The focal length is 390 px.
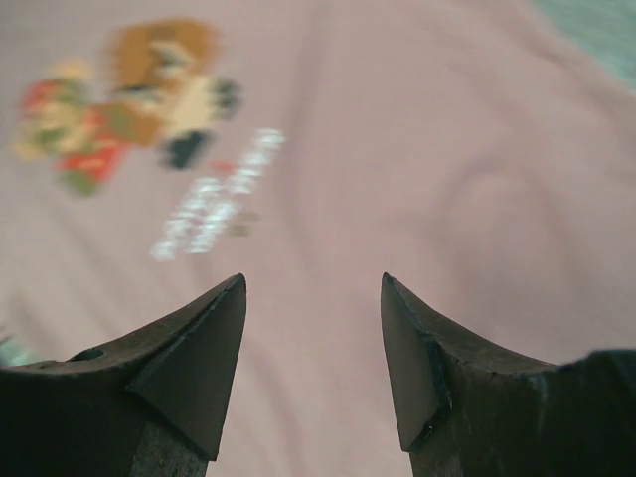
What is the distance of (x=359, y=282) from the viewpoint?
0.952 feet

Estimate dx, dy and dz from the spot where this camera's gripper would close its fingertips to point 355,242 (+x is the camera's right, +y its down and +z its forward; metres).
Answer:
(0.027, -0.014, 0.137)

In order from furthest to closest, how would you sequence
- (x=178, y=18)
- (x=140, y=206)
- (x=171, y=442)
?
(x=140, y=206), (x=178, y=18), (x=171, y=442)

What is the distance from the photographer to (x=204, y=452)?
0.326 feet

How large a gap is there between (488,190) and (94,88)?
311 mm

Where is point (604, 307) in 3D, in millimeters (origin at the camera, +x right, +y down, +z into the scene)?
(190, 48, 263)

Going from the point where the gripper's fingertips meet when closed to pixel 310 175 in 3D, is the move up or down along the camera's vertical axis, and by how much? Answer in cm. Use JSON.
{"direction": "up", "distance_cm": 6.3}

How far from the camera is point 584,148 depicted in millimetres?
252

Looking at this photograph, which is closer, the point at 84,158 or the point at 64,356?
the point at 84,158

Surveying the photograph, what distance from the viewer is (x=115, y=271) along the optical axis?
33.0cm

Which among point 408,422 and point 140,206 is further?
point 140,206

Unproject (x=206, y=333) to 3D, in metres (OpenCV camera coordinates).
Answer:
(-0.031, 0.025, 0.100)

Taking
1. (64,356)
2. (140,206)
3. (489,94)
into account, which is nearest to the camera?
(489,94)

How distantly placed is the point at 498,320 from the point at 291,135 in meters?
0.20

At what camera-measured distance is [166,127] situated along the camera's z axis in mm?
303

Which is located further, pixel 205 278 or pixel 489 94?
pixel 205 278

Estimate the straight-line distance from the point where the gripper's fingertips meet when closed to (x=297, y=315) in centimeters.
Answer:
16.1

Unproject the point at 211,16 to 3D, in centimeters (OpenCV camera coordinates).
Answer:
(-8.5, -16.2, 28.5)

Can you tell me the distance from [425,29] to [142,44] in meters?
0.21

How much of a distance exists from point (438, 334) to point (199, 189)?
25.6cm

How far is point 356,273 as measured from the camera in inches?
11.40

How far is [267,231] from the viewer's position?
0.979 ft

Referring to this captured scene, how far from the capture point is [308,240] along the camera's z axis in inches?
11.53

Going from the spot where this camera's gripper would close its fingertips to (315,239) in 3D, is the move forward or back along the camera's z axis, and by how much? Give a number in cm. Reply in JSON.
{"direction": "forward", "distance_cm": 14.3}

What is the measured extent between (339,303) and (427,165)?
0.391 feet

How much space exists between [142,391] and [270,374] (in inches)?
10.33

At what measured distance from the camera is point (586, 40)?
245mm
